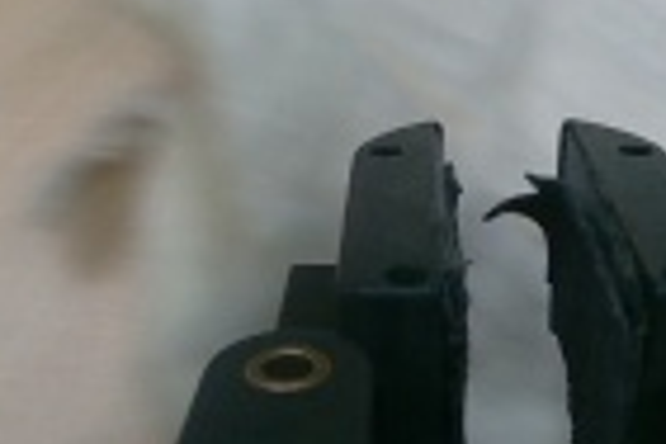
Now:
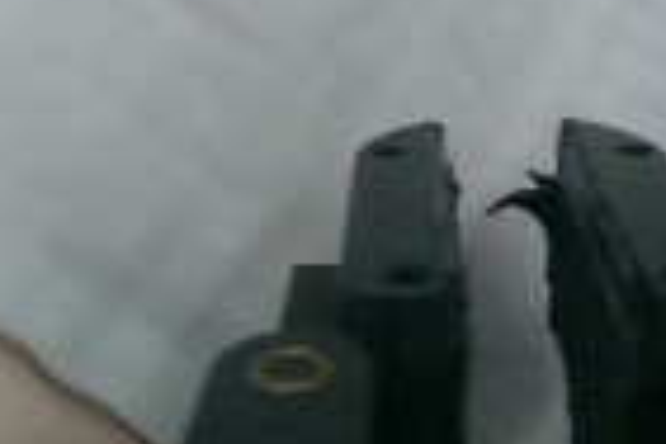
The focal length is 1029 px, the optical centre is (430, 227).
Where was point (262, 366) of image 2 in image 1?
on the gripper
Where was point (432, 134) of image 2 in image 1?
moved
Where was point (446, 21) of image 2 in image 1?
out of view
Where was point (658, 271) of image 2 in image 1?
on the gripper
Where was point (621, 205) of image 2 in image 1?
on the gripper
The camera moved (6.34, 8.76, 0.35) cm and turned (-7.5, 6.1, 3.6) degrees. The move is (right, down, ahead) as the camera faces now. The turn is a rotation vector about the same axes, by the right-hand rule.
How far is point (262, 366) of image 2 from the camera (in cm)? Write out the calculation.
Same point in image 1: it moves with the camera, so can't triangulate
Depth ≈ 7.5 cm
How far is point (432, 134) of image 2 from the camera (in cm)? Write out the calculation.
Same point in image 1: it moved, so can't triangulate
Depth ≈ 11.9 cm
